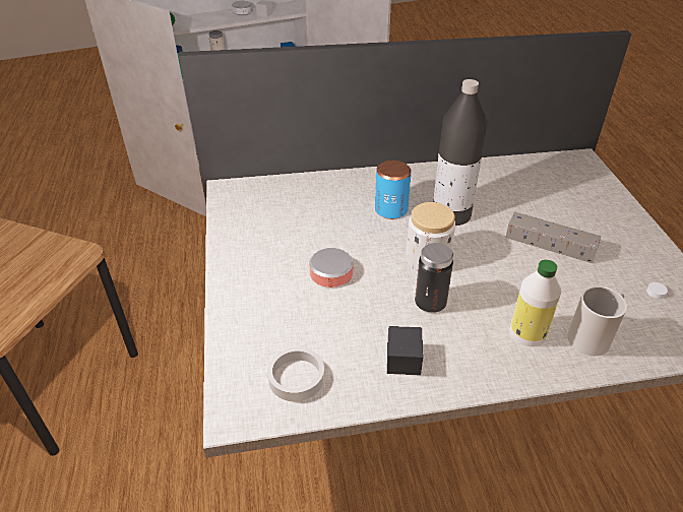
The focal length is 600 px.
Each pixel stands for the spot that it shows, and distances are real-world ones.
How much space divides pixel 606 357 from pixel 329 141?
2.505 feet

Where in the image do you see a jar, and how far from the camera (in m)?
[434,277], 1.046 m

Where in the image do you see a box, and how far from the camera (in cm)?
(553, 237), 121.5 cm

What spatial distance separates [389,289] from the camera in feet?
3.802

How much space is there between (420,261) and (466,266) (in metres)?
0.187

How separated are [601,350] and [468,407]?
267 mm

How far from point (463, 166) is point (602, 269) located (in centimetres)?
35.0

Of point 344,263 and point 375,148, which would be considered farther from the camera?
point 375,148

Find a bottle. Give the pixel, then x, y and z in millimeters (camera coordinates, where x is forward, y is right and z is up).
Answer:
[460, 152], at (1183, 237, 204)

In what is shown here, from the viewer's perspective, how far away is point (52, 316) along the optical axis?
2.188 metres

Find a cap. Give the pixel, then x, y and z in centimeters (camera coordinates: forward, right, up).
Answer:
[657,290], at (113.5, 60.9, -6.6)

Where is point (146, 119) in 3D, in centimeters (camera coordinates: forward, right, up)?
(245.7, -77.4, 54.6)

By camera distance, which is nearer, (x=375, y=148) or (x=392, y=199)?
(x=392, y=199)

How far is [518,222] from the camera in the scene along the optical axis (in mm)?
1248

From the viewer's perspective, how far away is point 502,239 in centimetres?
126.9

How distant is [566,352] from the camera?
1038 millimetres

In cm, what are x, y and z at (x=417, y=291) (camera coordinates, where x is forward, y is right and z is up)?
(109.8, 13.9, -6.4)

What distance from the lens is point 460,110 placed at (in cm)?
114.5

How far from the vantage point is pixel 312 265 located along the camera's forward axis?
115.8cm

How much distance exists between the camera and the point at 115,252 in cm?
244.4

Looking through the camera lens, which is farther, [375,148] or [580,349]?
[375,148]
